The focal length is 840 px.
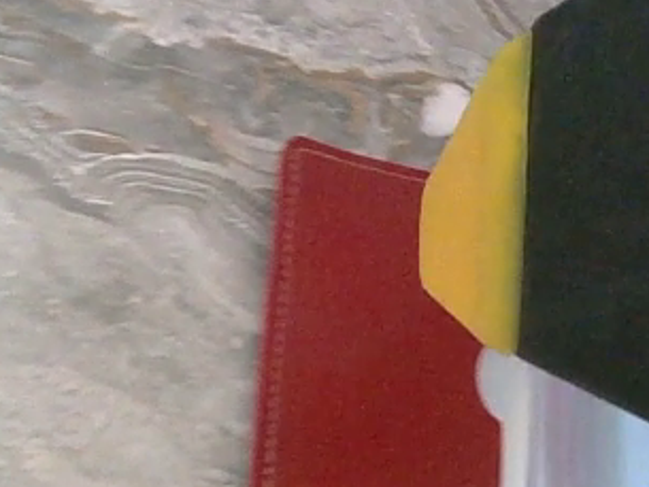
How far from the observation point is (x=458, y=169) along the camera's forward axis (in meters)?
0.105

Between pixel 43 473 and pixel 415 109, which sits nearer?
pixel 43 473

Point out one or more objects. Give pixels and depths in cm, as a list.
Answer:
- red wallet (373, 422): 18.5 cm

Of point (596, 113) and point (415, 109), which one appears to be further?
point (415, 109)

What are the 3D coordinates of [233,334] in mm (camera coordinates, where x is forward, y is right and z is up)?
(193, -21, -21)

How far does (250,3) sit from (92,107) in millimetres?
52

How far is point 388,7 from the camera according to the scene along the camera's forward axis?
0.239m

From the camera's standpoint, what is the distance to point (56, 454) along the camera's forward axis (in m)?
0.174

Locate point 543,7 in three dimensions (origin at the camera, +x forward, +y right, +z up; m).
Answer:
(0.255, 0.066, 0.071)

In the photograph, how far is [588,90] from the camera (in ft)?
0.281

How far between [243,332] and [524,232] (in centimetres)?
11.3

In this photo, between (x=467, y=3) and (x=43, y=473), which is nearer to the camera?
(x=43, y=473)

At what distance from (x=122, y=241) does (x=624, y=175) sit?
137 mm

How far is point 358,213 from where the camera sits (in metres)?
0.203

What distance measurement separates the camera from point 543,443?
0.194 meters

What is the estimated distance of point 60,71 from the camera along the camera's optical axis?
0.207 metres

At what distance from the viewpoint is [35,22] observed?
0.210 meters

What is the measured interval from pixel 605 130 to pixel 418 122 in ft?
0.477
